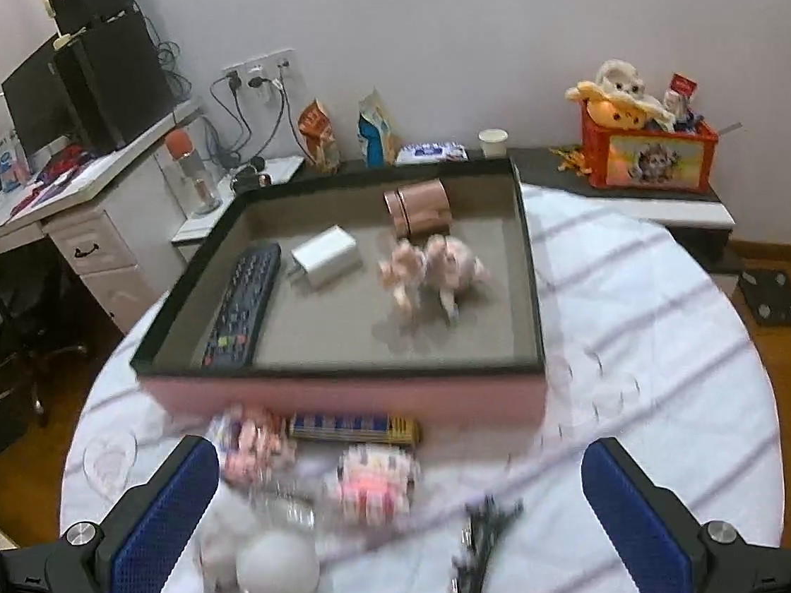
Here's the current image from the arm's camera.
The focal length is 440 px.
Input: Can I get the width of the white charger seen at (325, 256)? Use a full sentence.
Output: To fit around the white charger seen at (325, 256), the fingers should spread 5.4 cm.
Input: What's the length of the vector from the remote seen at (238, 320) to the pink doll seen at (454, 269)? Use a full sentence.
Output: Taking depth into account, the remote seen at (238, 320) and the pink doll seen at (454, 269) are 18.0 cm apart.
